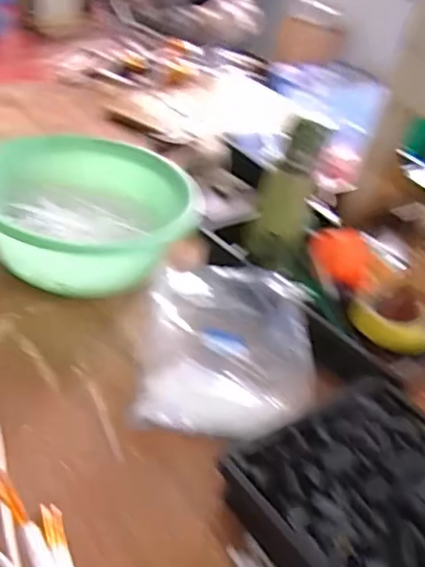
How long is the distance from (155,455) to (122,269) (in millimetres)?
238

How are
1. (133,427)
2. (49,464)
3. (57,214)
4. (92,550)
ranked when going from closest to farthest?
(92,550) < (49,464) < (133,427) < (57,214)

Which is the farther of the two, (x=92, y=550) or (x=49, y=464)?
(x=49, y=464)

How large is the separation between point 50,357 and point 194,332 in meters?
0.179

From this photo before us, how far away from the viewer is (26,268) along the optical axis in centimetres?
72.0

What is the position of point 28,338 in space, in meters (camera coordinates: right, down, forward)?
(-0.233, 0.070, 0.698)

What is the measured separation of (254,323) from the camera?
2.345 feet

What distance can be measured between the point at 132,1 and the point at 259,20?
1.518 feet

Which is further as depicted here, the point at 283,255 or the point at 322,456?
the point at 283,255

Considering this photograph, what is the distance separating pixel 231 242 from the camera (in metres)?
0.886

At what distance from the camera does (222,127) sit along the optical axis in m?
1.537

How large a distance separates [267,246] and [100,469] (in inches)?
17.67

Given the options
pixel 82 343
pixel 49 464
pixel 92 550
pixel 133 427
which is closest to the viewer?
pixel 92 550

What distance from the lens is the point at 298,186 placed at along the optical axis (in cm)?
89.9

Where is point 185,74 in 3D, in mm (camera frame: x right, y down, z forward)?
(-80, -554, 1582)

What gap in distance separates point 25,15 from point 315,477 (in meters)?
1.647

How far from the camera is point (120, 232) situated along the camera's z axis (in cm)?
81.8

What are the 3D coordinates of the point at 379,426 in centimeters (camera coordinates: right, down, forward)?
(16.9, 14.9, 61.1)

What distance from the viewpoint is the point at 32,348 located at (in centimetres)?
68.3

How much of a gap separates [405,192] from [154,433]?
2.519ft

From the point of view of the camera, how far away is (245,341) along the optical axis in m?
0.711

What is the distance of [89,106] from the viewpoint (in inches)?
50.90
